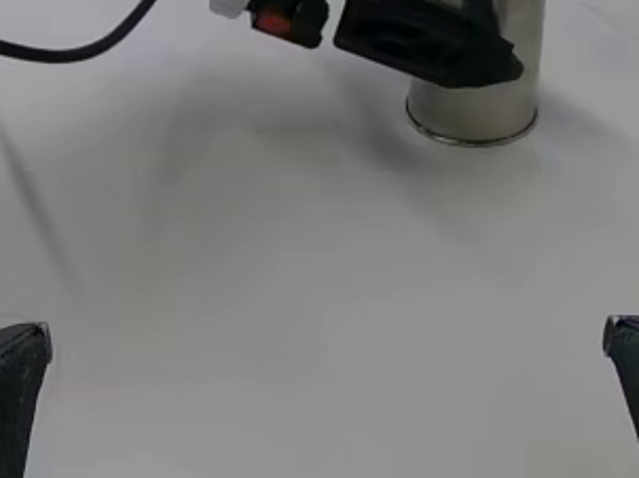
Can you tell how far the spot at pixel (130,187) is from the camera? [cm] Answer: 35.0
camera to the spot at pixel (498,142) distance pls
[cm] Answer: 36.9
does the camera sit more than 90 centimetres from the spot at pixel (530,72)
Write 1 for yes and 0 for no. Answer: 0
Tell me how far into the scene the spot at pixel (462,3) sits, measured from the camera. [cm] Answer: 33.2
